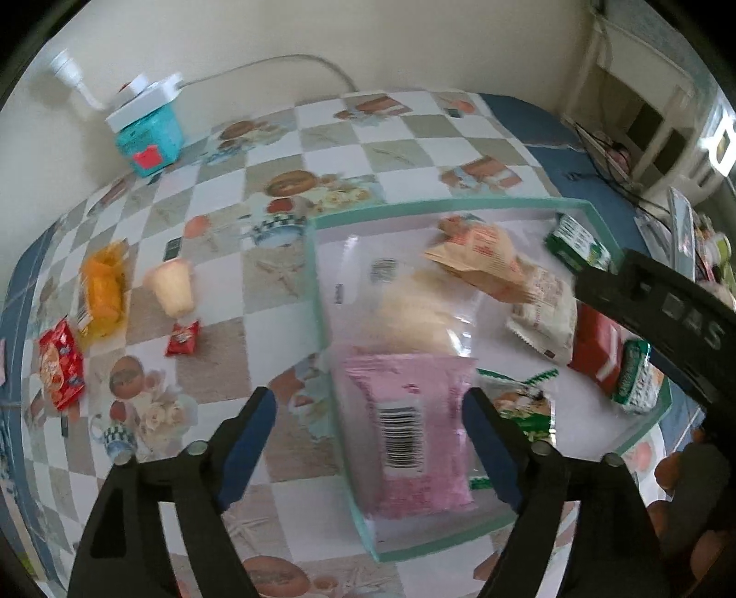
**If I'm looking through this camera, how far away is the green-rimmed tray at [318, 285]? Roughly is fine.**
approx. 7 in

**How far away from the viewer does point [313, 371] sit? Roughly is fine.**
approx. 7 in

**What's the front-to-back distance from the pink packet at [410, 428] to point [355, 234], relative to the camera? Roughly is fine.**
approx. 4 in

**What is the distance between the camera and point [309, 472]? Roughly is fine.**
approx. 6 in

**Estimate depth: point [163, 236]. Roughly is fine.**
approx. 9 in

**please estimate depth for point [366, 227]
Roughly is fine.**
approx. 8 in

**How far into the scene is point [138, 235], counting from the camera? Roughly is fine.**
approx. 9 in

